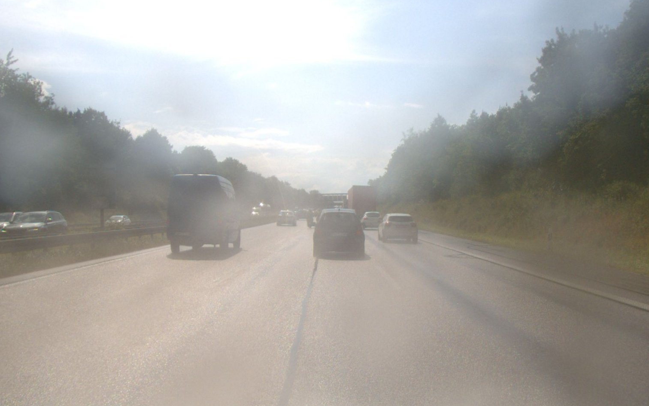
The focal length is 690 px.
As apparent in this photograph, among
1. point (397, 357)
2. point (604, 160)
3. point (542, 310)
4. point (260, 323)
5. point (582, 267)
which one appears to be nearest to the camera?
point (397, 357)

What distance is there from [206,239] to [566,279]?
465 inches

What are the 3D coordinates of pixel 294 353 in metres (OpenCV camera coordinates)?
(-0.32, 1.52, 7.36)

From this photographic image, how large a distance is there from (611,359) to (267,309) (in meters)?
5.25

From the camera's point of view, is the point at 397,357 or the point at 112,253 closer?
the point at 397,357

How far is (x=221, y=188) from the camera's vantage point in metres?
23.5

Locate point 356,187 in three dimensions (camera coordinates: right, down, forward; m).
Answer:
(3.37, -1.58, 73.81)

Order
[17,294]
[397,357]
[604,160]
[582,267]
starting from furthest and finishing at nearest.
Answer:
[604,160]
[582,267]
[17,294]
[397,357]

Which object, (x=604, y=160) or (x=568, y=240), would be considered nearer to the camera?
(x=568, y=240)

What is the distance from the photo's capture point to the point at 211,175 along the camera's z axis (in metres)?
23.1

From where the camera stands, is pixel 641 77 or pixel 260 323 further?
pixel 641 77

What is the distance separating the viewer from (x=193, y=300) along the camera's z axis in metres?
11.7

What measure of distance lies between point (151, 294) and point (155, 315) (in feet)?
8.91

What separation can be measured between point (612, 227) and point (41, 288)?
78.9ft

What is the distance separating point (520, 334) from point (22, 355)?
572 cm

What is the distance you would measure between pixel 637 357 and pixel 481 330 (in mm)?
2119

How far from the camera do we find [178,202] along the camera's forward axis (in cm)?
2291

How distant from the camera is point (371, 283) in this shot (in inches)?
574

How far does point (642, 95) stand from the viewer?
30303 millimetres

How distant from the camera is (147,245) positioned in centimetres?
2756

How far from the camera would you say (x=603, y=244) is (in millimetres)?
28472

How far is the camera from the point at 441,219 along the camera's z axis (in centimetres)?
7211

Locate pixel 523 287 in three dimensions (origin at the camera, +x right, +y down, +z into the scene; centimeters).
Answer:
(401, 163, 1386)
